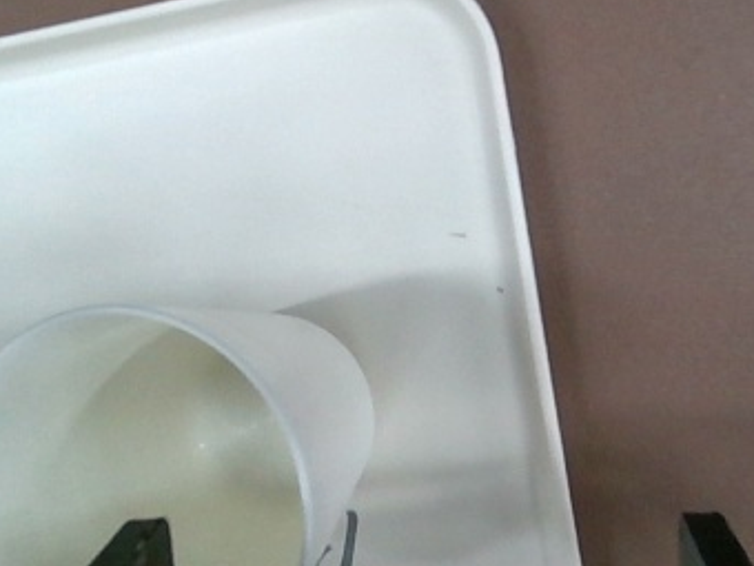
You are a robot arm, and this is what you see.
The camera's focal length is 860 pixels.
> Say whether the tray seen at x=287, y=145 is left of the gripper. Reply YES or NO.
YES.
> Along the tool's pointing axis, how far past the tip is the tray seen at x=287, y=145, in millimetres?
89
